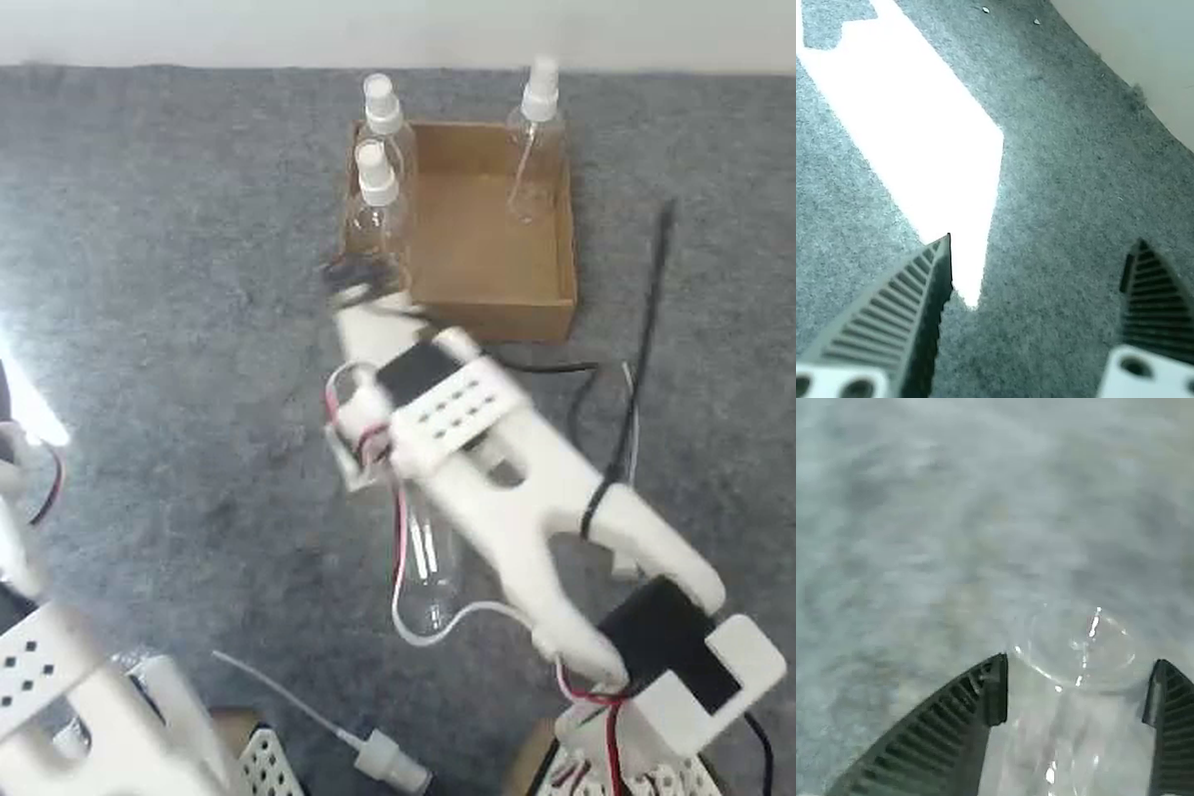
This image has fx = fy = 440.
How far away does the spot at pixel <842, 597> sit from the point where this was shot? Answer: 17.9 cm
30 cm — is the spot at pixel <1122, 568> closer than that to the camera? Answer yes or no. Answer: yes
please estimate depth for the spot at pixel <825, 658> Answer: 18.6 cm
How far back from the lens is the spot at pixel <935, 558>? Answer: 16.9 cm
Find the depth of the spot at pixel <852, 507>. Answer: 17.0 cm
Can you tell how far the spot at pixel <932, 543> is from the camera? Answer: 16.8 cm
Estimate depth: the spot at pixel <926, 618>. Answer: 17.5 cm
